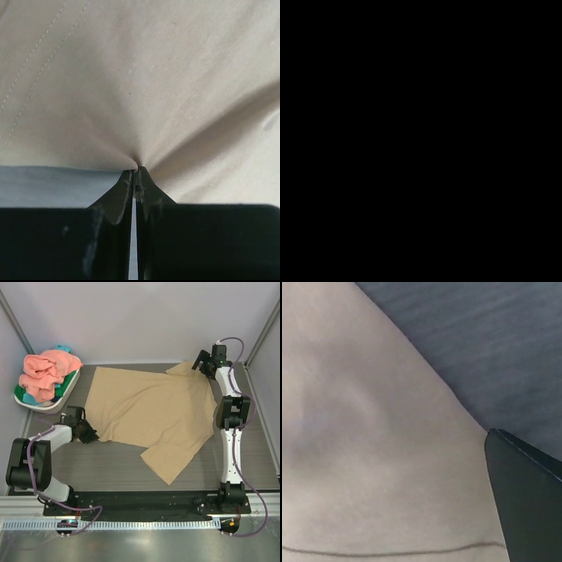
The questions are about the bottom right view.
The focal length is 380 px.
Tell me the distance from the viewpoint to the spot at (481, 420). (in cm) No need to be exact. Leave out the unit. 16
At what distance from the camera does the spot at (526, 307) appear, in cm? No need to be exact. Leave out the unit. 15
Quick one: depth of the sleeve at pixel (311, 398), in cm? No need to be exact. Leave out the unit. 18
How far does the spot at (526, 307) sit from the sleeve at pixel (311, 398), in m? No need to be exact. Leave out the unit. 0.10
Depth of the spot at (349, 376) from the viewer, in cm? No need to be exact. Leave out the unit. 17
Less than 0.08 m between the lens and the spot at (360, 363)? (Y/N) N
